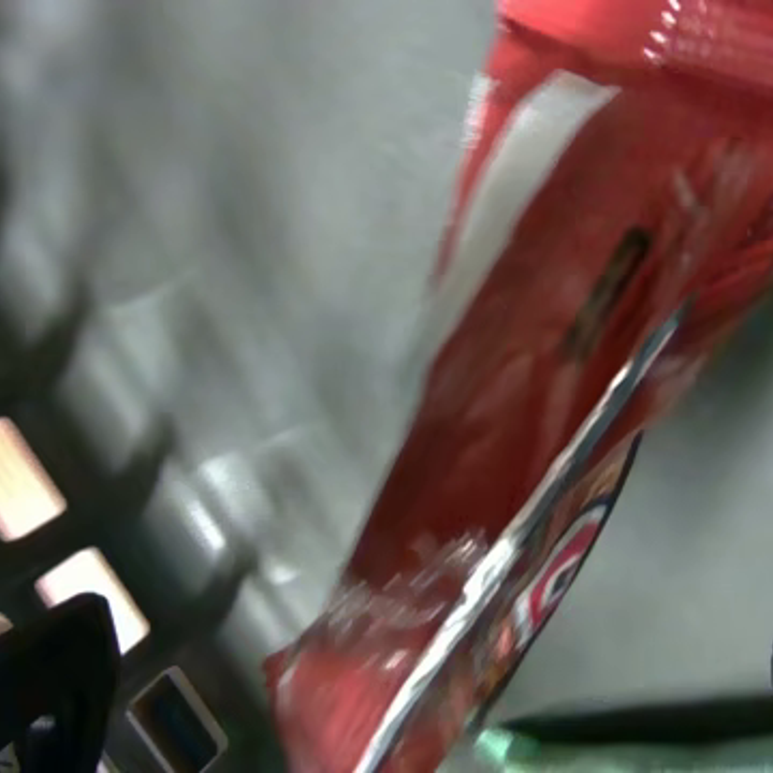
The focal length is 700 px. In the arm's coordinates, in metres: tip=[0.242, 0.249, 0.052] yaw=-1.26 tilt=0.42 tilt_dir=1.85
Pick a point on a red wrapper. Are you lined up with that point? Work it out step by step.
Red wrapper: at (683, 121)
Where the gripper would land: (436, 634)
Offset right in the image ≈ 0.022 m
Offset up in the image ≈ 0.066 m
Image right, in the arm's axes = (cos(yaw), sin(yaw)) = (cos(-1.26), sin(-1.26)) = (0.306, -0.952)
Image up, in the arm's axes = (-sin(yaw), cos(yaw)) = (0.952, 0.306)
Move = offset right × image right + offset up × image up = 0.022 × (0.306, -0.952) + 0.066 × (0.952, 0.306) = (0.070, -0.001) m
Target = tip + move = (0.242, 0.249) + (0.070, -0.001) = (0.312, 0.248) m
Distance to move = √(0.070² + (-0.001)²) = 0.070 m
Lined up (within 0.02 m)? 0.070 ≥ 0.02, so no
